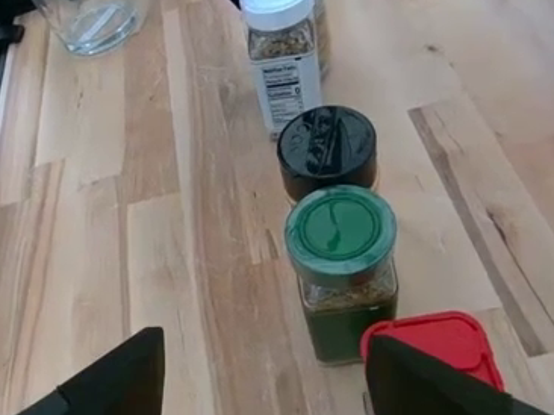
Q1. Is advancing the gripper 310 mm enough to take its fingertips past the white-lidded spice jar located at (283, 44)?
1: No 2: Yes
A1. 2

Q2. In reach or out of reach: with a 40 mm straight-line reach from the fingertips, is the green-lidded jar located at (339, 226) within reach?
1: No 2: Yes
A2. 1

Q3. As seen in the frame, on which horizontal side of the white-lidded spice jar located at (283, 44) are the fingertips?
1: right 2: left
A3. 2

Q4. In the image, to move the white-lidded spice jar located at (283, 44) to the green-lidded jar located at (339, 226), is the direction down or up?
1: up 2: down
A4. 2

